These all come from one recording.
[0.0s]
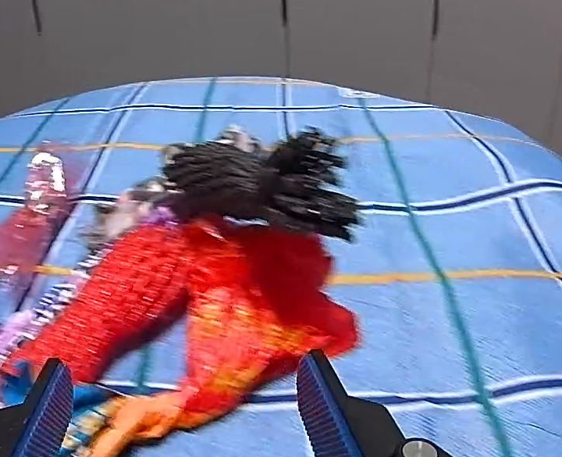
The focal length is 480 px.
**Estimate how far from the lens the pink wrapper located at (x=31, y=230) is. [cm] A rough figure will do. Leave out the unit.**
26

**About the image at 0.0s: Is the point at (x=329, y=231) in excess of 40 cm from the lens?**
no

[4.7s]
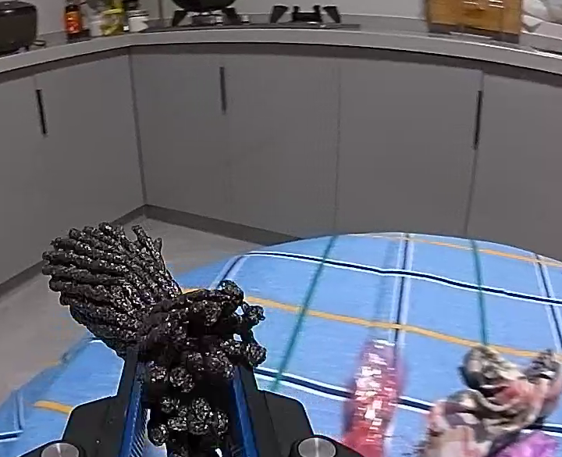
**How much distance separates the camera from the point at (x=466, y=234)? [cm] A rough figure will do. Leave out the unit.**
141

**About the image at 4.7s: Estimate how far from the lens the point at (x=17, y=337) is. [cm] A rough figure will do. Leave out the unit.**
125

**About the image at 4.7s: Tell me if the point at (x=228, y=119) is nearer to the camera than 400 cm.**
yes

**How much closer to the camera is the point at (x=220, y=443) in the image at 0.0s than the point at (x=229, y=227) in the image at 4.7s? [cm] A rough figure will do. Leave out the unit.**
164

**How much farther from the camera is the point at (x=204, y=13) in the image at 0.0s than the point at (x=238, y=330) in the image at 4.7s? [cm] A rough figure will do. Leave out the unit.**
120

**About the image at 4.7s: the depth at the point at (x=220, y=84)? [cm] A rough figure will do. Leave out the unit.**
158

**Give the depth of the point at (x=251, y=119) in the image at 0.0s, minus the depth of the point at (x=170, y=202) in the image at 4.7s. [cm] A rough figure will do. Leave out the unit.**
-146

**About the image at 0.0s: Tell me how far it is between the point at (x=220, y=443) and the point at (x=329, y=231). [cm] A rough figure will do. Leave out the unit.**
9

